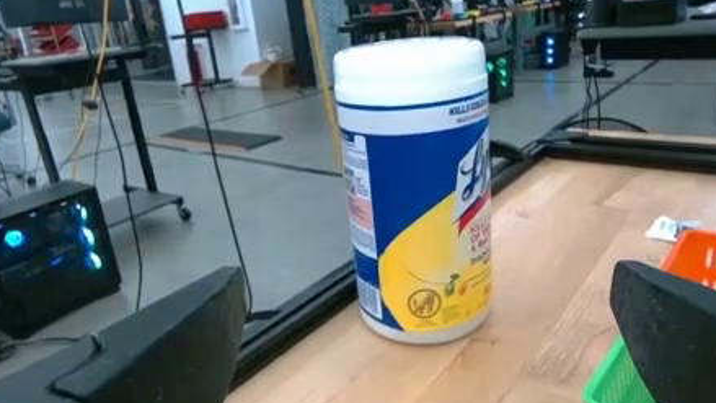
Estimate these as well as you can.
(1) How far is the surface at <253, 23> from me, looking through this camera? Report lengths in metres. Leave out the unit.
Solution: 5.13
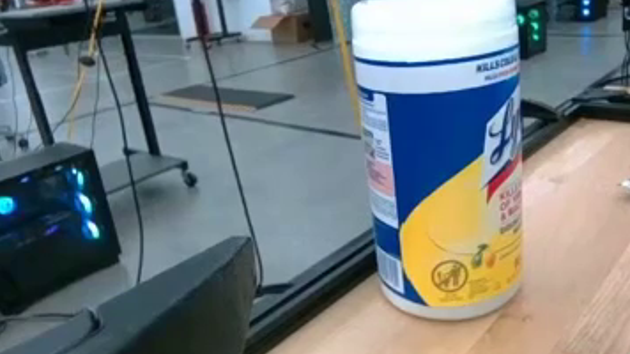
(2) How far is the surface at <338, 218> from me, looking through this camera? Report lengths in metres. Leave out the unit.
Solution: 2.11
